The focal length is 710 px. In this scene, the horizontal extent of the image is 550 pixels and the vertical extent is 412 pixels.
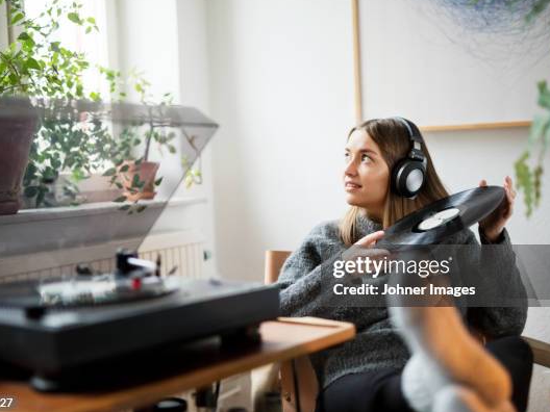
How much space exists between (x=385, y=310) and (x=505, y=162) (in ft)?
2.05

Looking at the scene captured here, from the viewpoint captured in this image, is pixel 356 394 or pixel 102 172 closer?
pixel 102 172

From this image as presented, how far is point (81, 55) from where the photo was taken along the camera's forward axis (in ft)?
5.92

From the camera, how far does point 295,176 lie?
2.31 meters

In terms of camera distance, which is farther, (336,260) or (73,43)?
(73,43)

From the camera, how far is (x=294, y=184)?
7.57ft

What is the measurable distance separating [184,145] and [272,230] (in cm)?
123

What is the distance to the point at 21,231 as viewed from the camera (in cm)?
111

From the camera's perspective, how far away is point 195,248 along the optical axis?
2.18 metres

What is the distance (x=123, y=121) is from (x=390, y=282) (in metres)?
0.77

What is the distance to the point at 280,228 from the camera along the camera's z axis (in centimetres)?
234

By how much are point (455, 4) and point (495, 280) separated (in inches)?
31.0

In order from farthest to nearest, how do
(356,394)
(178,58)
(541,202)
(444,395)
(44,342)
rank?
1. (178,58)
2. (541,202)
3. (356,394)
4. (444,395)
5. (44,342)

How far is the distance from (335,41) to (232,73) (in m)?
0.39

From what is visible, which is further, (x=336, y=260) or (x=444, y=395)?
(x=336, y=260)

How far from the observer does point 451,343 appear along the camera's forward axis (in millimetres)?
958

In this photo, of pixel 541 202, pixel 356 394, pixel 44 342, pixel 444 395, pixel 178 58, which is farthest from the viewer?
pixel 178 58

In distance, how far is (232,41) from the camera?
2.39m

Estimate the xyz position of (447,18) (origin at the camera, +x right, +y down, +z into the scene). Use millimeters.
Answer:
(481, -525, 1996)

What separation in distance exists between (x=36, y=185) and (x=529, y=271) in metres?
1.38

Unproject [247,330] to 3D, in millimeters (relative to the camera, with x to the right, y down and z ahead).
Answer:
(-39, 175, 1004)

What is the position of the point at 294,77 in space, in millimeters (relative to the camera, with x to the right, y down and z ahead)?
(62, -414, 2292)

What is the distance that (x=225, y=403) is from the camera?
92.0 inches
